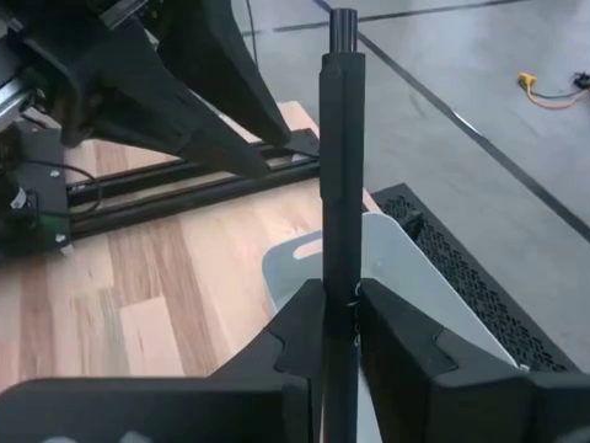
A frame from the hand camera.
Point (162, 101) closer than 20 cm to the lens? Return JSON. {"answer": true}
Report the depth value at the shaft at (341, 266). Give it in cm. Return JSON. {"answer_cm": 10.0}
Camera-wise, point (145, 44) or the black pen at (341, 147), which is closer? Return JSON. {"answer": "black pen at (341, 147)"}
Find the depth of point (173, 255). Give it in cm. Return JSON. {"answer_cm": 44.0}
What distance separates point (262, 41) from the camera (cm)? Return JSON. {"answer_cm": 287.5}
